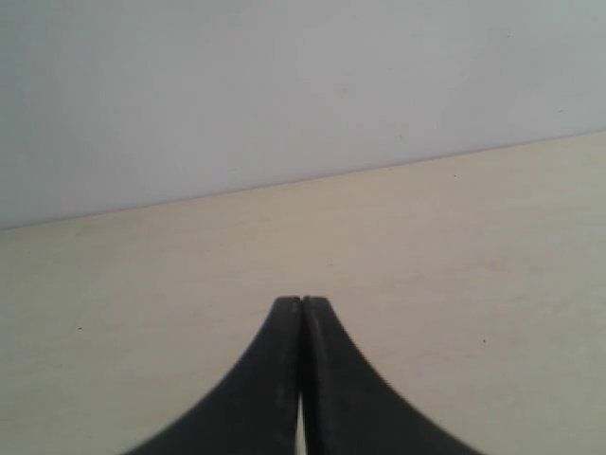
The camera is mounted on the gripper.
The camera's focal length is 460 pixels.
(1) What distance separates the spot at pixel <259, 439> from the camera?
Solution: 6.1 centimetres
(2) What distance separates the spot at pixel <96, 103> from the camera?
Solution: 62.3 centimetres
(3) What distance separates the spot at pixel <359, 282> from the camera?
Solution: 47.5 centimetres
